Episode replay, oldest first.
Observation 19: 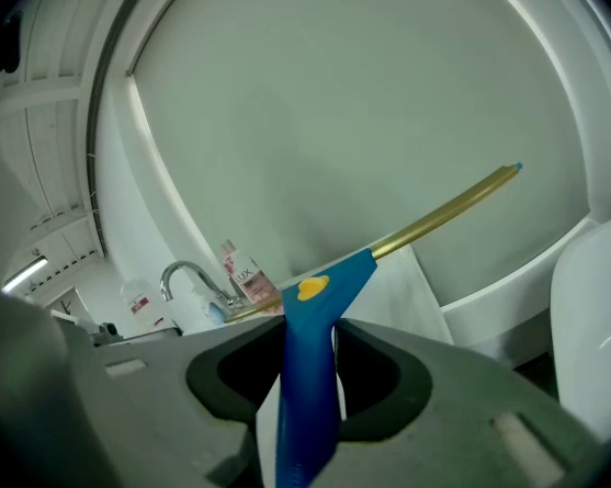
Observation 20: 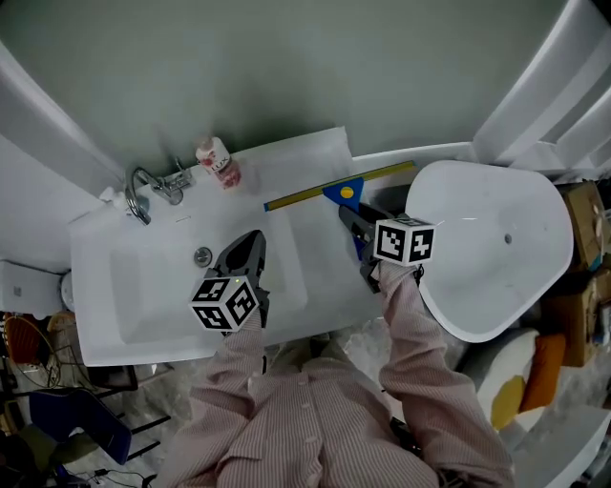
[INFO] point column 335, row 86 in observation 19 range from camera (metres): 0.30
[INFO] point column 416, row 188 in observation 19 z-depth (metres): 0.34
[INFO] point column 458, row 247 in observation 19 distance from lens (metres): 0.35
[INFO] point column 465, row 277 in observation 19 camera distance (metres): 0.37
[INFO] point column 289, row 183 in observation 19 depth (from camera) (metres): 0.46
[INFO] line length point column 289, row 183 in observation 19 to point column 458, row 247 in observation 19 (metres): 0.51
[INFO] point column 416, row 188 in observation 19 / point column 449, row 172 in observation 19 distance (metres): 0.09
